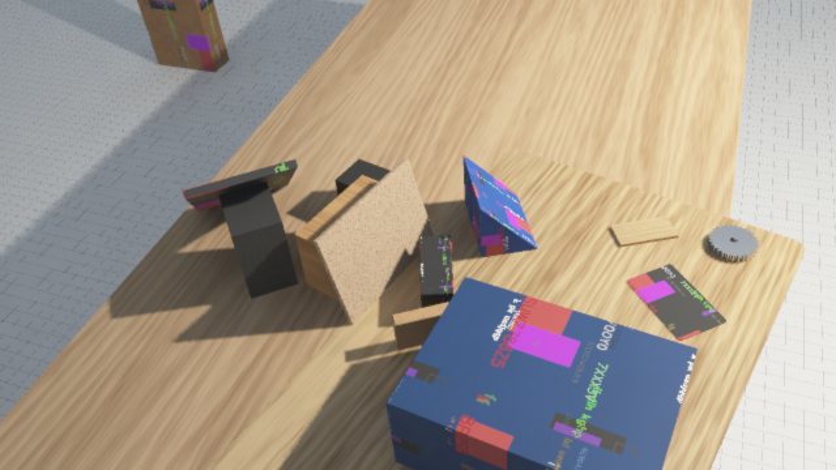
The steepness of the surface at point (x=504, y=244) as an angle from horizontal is 90 deg.
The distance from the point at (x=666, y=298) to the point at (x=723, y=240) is 0.10 m.
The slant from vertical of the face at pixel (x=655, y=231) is 89 deg.
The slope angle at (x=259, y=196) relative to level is 0 deg.
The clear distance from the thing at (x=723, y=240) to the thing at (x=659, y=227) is 0.03 m.
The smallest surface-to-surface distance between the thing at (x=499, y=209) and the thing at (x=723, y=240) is 0.17 m.
